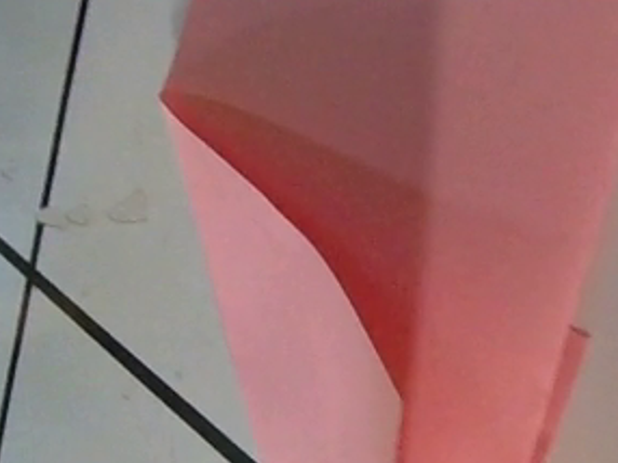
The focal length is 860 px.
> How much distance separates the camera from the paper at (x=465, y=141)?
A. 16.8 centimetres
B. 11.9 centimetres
B. 11.9 centimetres
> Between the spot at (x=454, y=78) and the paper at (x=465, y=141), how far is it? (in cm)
0.9 centimetres
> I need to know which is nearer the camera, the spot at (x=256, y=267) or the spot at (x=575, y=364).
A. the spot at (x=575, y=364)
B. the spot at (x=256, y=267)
A. the spot at (x=575, y=364)
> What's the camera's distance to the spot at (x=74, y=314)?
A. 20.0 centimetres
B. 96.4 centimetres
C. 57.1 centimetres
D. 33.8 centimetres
A. 20.0 centimetres
